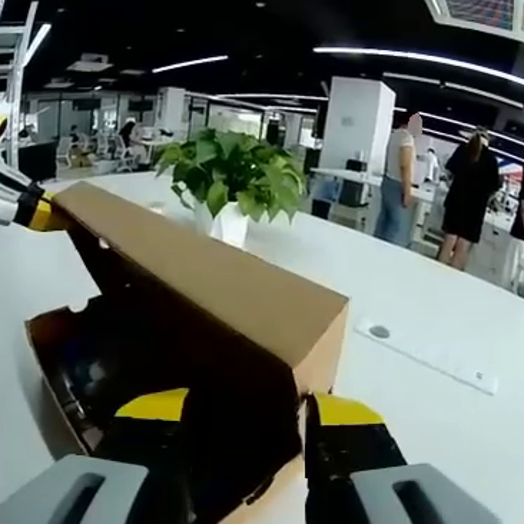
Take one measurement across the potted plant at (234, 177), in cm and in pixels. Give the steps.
Actual size ≈ 25.0 cm
Endpoints: (195, 210), (274, 146)
Apparent size = √((274 - 195)² + (210 - 146)²) = 102 px
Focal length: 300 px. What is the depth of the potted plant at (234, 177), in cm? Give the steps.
Depth = focal length × actual size / apparent size = 300 × 25.0 / 102 = 73.5 cm
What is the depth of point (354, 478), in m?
0.05
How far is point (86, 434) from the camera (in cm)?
19.4
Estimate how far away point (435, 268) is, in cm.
84.0
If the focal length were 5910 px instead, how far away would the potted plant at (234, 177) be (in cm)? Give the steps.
Depth = focal length × actual size / apparent size = 5910 × 25.0 / 102 = 1448.5 cm
